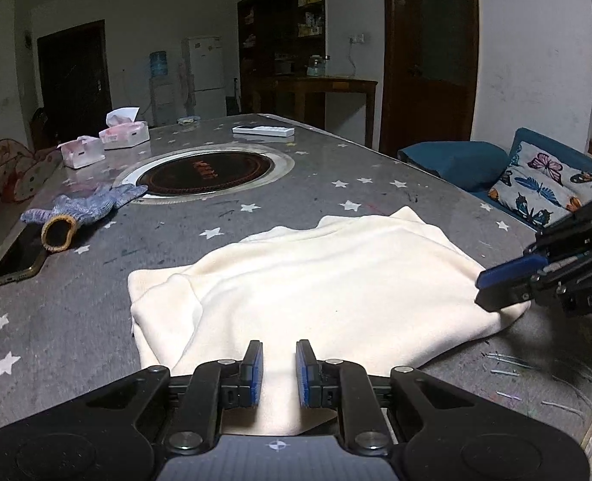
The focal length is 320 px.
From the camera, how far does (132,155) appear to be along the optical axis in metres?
0.647

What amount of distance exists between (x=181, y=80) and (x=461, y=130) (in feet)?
12.937

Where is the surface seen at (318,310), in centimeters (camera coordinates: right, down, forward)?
(1.3, 4.1, 18.3)

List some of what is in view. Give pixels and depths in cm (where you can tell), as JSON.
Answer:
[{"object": "knitted glove", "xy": [83, 208]}, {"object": "table", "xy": [61, 321], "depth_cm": 20.0}, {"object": "phone", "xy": [17, 261], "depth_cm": 25.9}, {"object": "cream garment", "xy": [320, 282], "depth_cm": 20.7}]

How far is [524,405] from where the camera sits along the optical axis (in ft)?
0.468

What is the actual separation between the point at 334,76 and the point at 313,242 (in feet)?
8.703

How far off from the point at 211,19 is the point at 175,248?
16.930ft

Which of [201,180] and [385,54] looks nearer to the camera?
[201,180]

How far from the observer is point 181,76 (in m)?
4.105

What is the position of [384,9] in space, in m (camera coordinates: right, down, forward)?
(0.730, -1.880, 1.996)

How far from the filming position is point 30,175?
7.692 ft

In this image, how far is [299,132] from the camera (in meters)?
0.774

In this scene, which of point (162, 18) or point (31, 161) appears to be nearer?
point (31, 161)

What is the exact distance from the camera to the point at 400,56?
2.124 meters

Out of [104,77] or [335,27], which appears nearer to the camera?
[335,27]

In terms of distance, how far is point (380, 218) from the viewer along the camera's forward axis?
288 mm

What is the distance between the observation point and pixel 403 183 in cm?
46.4

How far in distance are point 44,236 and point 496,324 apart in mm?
437
